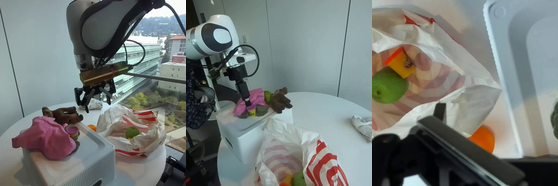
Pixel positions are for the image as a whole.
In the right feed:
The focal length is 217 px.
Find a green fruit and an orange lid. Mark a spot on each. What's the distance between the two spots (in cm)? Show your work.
Green fruit: at (388, 87), depth ≈ 47.3 cm
Orange lid: at (393, 56), depth ≈ 46.7 cm
Gap in the image plane ≈ 6.7 cm
Depth gap = 47.3 - 46.7 = 0.6 cm
Total distance = sqrt(gap in the image plane^2 + depth gap^2) = sqrt(6.7^2 + 0.6^2) = 6.7 cm
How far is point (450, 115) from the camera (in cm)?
29.2
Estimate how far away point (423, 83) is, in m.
0.511
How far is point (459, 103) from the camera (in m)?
0.294
